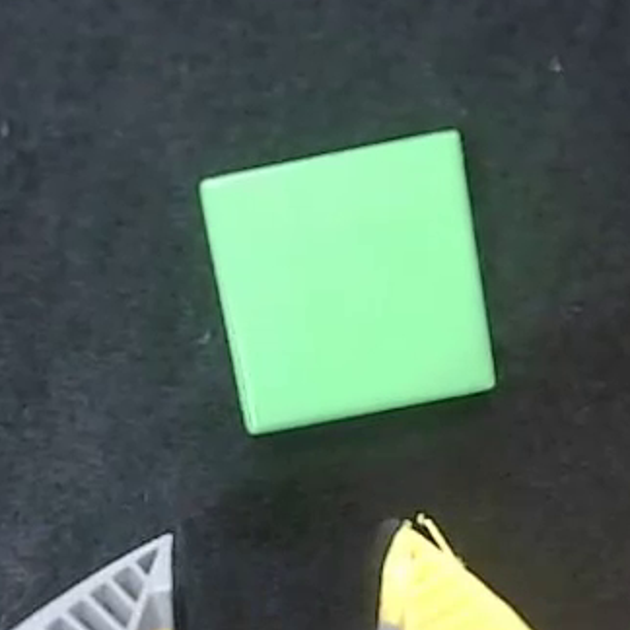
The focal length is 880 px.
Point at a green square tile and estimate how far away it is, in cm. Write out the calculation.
Pixel: (347, 280)
Opposite edges: (327, 154), (376, 413)
Apparent size = sqrt((376 - 327)^2 + (413 - 154)^2) = 264 px
Real size ≈ 3.5 cm
Depth = focal length * real size / apparent size = 880 * 3.5 / 264 = 11.7 cm
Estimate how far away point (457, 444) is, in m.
0.134
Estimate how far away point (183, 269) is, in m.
0.129
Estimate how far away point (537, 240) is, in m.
0.128
